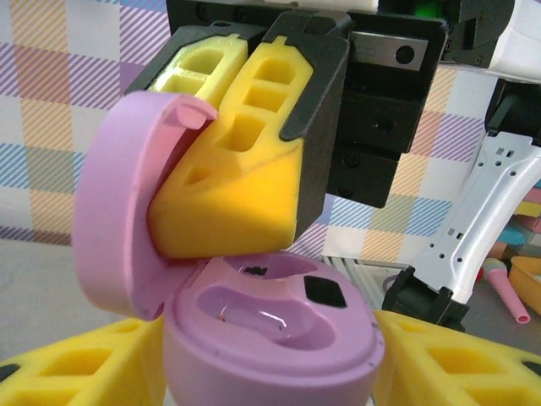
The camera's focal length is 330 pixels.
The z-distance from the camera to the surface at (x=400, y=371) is 6.9 cm.
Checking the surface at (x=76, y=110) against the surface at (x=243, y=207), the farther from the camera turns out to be the surface at (x=76, y=110).
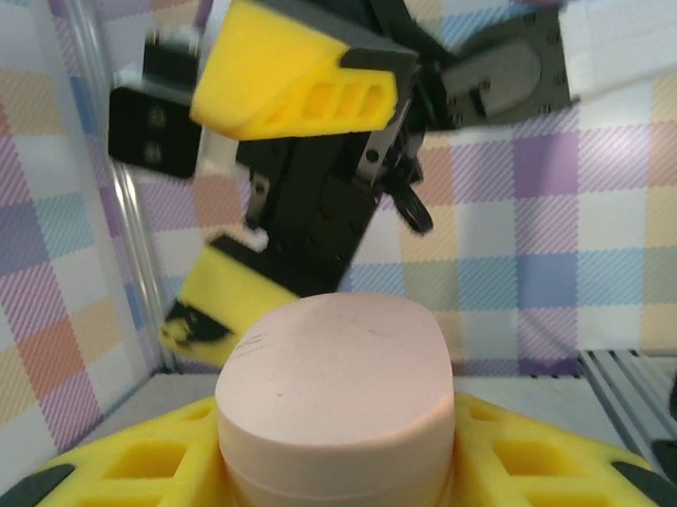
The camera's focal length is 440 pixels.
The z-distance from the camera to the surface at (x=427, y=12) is 60.4 cm.
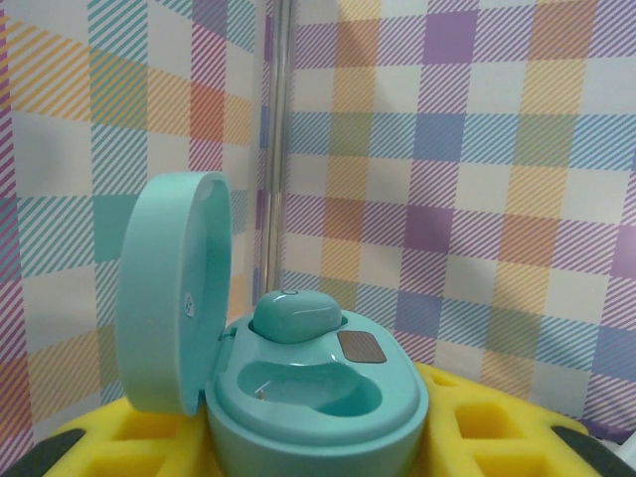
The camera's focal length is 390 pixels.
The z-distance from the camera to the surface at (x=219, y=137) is 70.1 cm.
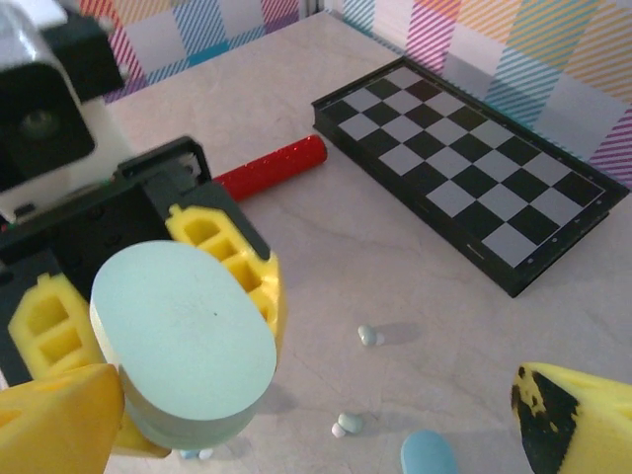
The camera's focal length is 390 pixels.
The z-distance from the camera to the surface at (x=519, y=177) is 44.9 cm.
